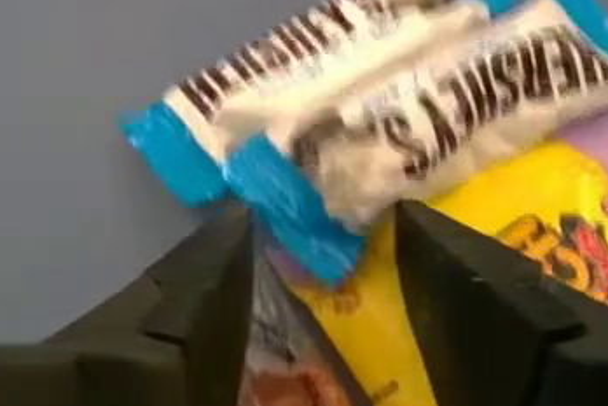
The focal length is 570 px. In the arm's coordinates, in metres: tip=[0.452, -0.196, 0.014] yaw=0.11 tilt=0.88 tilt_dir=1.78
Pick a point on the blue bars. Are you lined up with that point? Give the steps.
Blue bars: at (395, 105)
Where the gripper would land if lowered straight down: (329, 236)
Error right in the picture: about 0.015 m
Error up in the picture: about 0.025 m
Picture right, in the arm's axes = (cos(yaw), sin(yaw)) = (cos(0.11), sin(0.11)) = (0.994, 0.110)
Picture up, in the arm's axes = (-sin(yaw), cos(yaw)) = (-0.110, 0.994)
Move = error right * picture right + error up * picture up = 0.015 * (0.994, 0.110) + 0.025 * (-0.110, 0.994) = (0.012, 0.026) m
Target = tip + move = (0.452, -0.196) + (0.012, 0.026) = (0.464, -0.170) m
Length of the move = sqrt(0.012^2 + 0.026^2) = 0.029 m
Lined up (within 0.02 m)? 0.029 >= 0.02, so no
